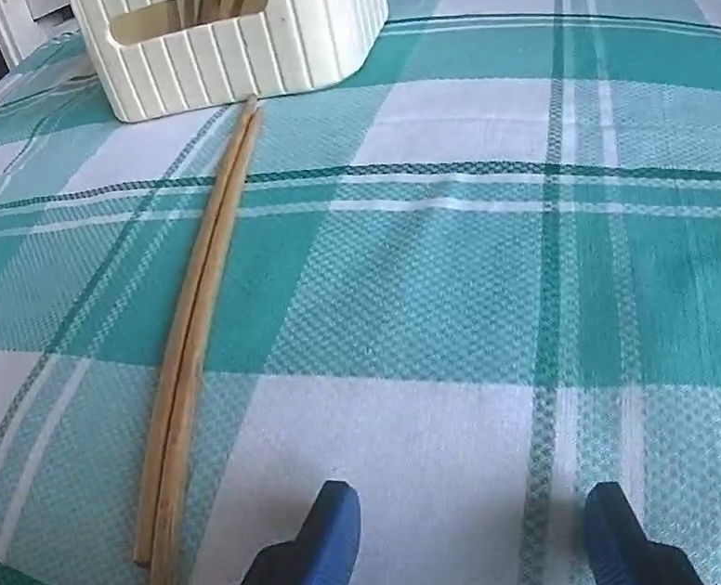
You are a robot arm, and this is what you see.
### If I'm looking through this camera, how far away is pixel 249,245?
~20.4 cm

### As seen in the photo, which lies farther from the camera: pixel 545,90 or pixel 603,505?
pixel 545,90

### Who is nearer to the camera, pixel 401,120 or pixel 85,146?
pixel 401,120

